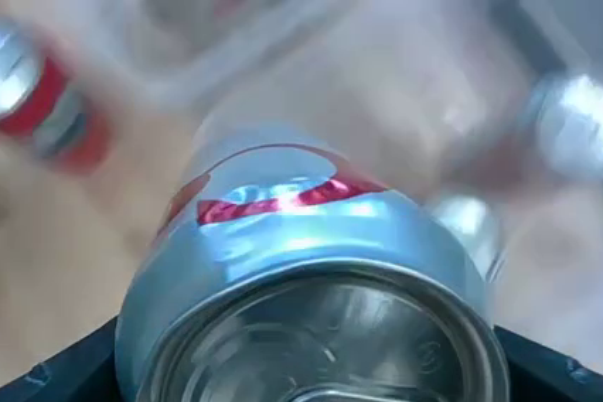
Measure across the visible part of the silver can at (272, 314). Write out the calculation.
Physical span ~ 6.2 cm
Edge pixels: (119, 314), (489, 314)
Span in pixels = 489 - 119 = 370 px
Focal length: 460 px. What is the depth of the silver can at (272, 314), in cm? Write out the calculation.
Distance = focal length * physical span / span in pixels = 460 * 6.2 / 370 = 7.7 cm
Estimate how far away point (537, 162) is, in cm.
26.8
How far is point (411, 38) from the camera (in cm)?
37.7
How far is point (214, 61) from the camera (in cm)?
37.2
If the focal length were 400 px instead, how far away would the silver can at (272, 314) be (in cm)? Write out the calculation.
Distance = focal length * physical span / span in pixels = 400 * 6.2 / 370 = 6.7 cm
